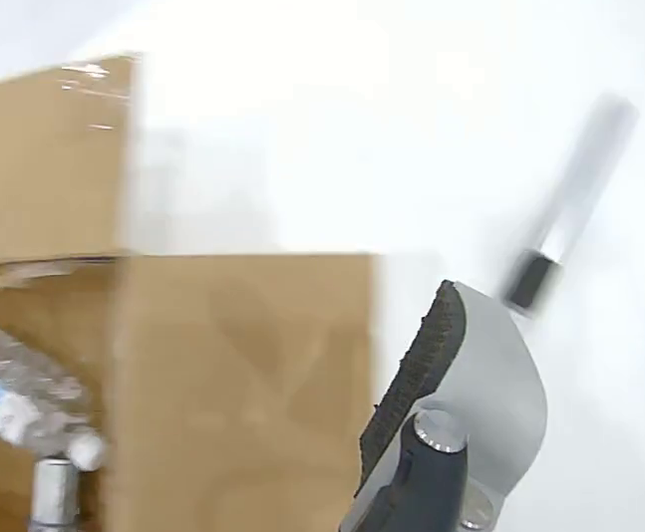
| range to point (16, 246) | 9.5 inches |
| depth at point (119, 12) | 46.6 inches |
| point (11, 49)-point (79, 144) closer to camera | Point (79, 144) |
| point (11, 49) ↔ point (79, 144) distance | 56.4 inches |
